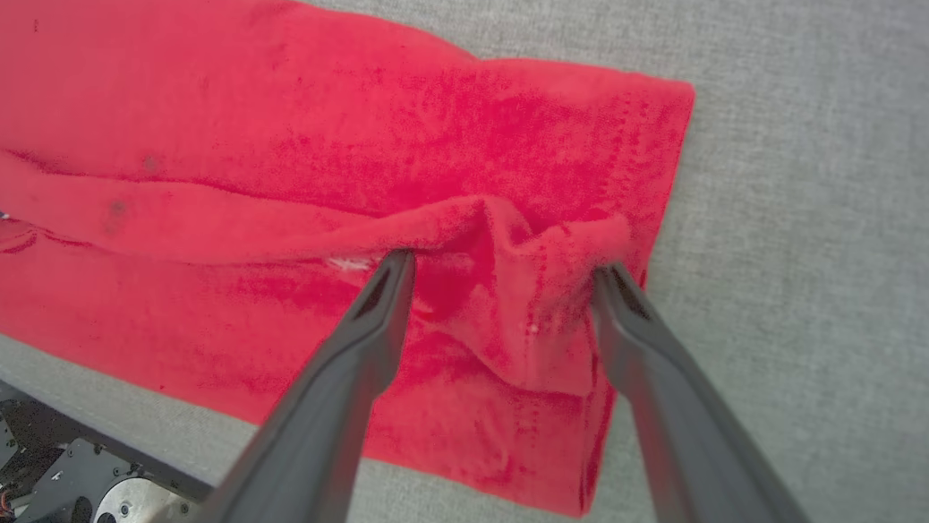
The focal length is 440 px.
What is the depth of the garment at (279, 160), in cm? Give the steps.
Physical span ≈ 13.8 cm
Endpoints: (227, 412), (312, 6)
Apparent span = √((312 − 227)² + (412 − 6)²) = 415 px
Distance from the camera = focal length × physical span / apparent span = 440 × 13.8 / 415 = 14.6 cm
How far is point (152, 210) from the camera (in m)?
0.143
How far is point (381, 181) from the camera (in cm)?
13.4
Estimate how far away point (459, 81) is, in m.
0.129
